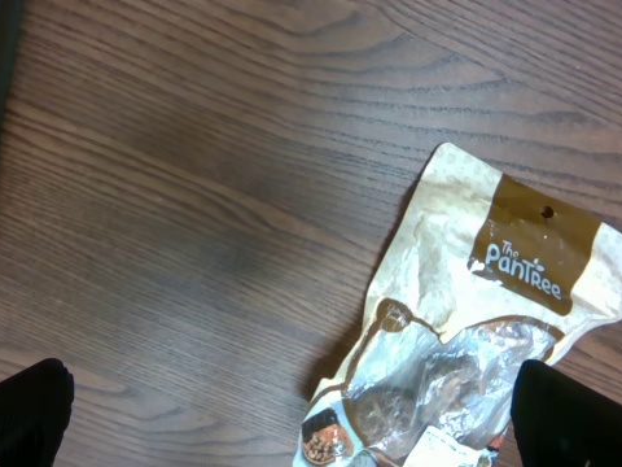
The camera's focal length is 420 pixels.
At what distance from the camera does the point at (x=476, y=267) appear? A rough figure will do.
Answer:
Depth: 25 cm.
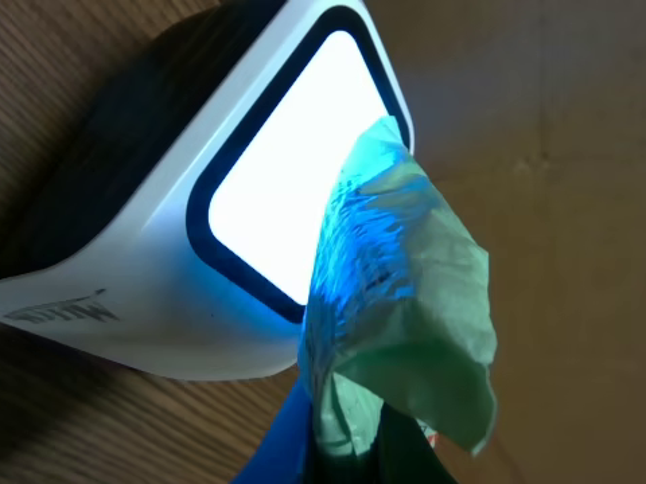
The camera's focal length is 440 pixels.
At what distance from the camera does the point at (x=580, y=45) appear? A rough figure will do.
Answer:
Depth: 17 cm.
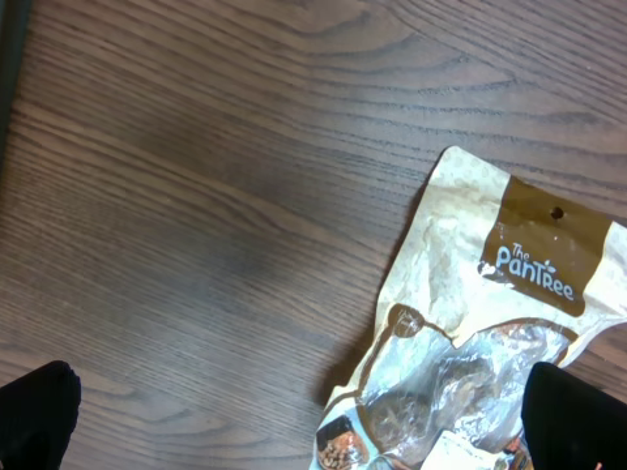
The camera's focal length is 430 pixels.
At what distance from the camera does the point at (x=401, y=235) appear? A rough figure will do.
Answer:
Depth: 27 cm.
